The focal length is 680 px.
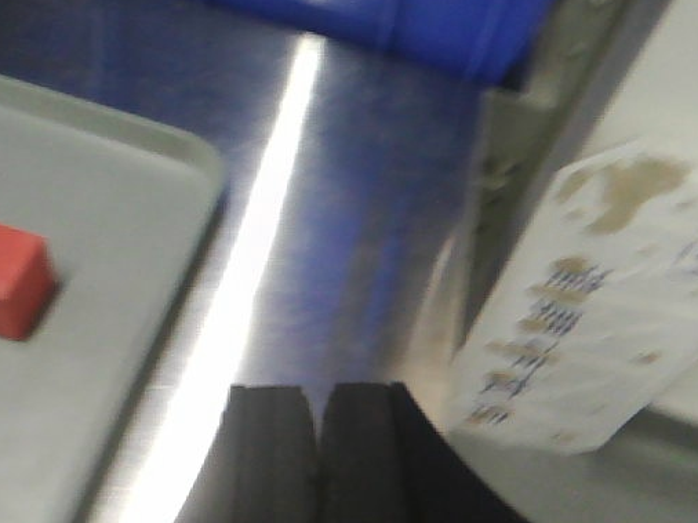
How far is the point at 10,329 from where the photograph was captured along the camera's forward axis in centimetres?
28.7

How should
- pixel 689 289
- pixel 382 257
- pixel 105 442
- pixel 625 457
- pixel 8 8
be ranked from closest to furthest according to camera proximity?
pixel 105 442 < pixel 382 257 < pixel 8 8 < pixel 689 289 < pixel 625 457

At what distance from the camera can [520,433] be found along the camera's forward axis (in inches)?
44.25

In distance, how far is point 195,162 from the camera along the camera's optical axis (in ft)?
1.249

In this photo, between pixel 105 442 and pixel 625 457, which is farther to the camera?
pixel 625 457

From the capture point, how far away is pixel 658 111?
66.2cm

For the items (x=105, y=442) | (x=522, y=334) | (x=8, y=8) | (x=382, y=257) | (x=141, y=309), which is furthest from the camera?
(x=522, y=334)

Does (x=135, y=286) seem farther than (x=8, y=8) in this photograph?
No

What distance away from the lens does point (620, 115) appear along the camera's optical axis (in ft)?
2.206

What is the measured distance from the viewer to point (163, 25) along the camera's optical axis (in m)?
0.457

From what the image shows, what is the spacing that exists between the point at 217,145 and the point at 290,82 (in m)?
0.080

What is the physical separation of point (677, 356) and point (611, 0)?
0.533 meters

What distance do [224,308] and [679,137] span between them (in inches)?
20.96

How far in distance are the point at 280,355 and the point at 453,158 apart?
0.182 meters

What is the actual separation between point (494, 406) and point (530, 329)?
24.1 centimetres

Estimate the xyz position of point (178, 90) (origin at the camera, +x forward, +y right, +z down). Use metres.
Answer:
(0.419, -0.106, -0.107)

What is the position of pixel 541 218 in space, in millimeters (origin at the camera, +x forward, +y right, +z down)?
(751, 208, -46)

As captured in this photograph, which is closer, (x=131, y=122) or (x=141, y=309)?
(x=141, y=309)

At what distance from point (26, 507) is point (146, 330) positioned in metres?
0.087

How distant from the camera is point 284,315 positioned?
33.7cm

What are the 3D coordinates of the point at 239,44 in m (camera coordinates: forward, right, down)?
(0.459, -0.074, -0.147)

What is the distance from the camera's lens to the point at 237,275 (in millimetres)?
345

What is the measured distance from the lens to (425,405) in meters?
0.324
